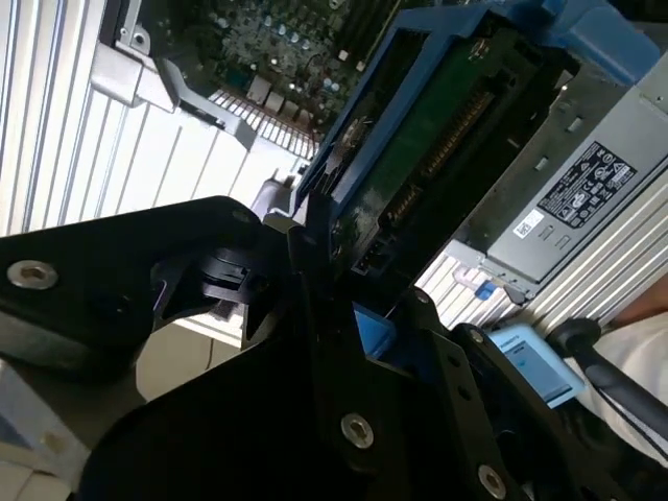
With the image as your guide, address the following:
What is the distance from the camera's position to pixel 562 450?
0.289 feet

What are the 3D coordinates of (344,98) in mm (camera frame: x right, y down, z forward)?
(14, -162, 447)

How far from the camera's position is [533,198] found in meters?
0.348

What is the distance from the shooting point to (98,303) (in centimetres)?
7.0

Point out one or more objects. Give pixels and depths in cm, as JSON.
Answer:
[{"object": "disk", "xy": [438, 136], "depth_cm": 10.6}]

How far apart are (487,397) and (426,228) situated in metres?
0.047

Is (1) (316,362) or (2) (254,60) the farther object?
(2) (254,60)

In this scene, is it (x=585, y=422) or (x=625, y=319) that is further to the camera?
(x=585, y=422)

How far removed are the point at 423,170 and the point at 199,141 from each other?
0.438m

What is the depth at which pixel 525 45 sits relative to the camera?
9.5cm

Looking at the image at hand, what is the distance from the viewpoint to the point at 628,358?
0.720 metres

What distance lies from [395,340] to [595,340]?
649mm

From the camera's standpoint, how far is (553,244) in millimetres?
368

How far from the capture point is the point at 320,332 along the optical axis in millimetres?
85

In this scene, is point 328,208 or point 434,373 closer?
point 434,373

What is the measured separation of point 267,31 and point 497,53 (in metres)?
0.376

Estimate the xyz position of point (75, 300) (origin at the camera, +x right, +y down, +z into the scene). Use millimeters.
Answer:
(-43, 9, 68)

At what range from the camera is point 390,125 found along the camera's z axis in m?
0.131
